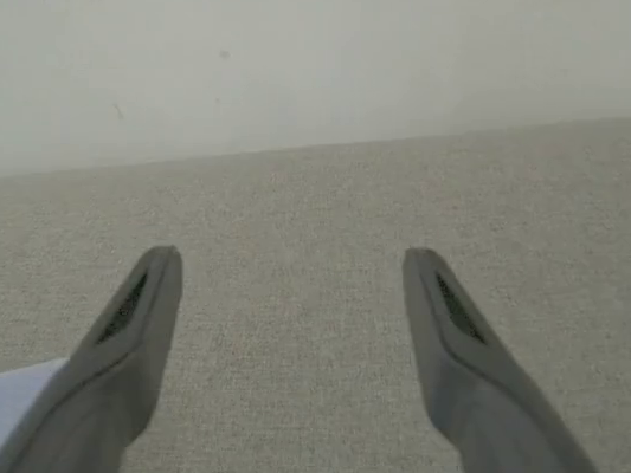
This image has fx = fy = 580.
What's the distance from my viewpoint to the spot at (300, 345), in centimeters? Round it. About 29 cm
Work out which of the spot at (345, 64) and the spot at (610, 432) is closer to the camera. The spot at (610, 432)
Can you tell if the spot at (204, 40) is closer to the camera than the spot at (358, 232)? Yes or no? No
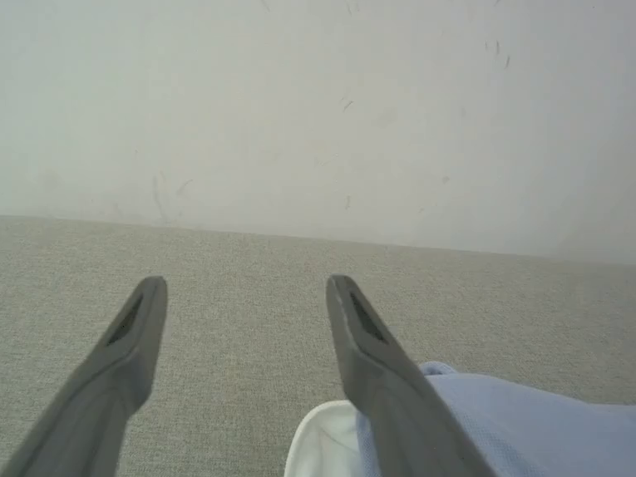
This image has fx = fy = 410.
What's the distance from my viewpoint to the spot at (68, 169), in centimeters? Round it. About 52 cm
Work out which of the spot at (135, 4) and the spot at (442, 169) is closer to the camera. The spot at (135, 4)
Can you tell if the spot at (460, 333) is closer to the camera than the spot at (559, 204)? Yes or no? Yes
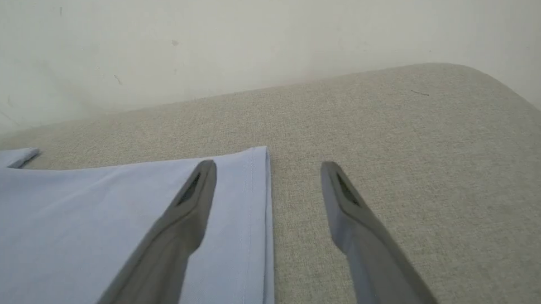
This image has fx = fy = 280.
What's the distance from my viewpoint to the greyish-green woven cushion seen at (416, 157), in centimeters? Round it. About 25 cm
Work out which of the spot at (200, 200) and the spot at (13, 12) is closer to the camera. The spot at (200, 200)
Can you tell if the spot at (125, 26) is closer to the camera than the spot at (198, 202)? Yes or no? No
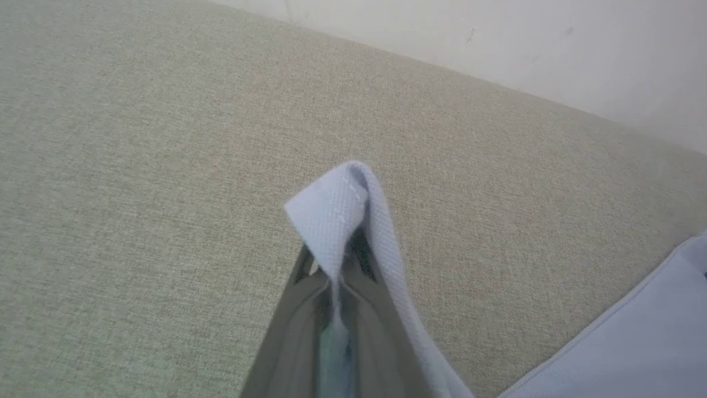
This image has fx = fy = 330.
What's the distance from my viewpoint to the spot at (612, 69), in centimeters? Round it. About 50 cm
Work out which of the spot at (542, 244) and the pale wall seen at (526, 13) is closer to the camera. The spot at (542, 244)
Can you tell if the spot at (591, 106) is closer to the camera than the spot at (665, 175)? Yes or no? No
